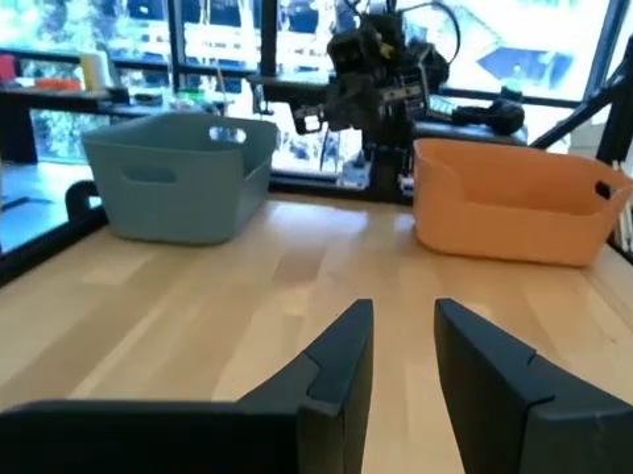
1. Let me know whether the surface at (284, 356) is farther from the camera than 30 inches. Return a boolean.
false
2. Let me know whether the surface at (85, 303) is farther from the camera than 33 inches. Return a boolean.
false
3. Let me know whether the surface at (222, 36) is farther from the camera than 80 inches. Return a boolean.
true
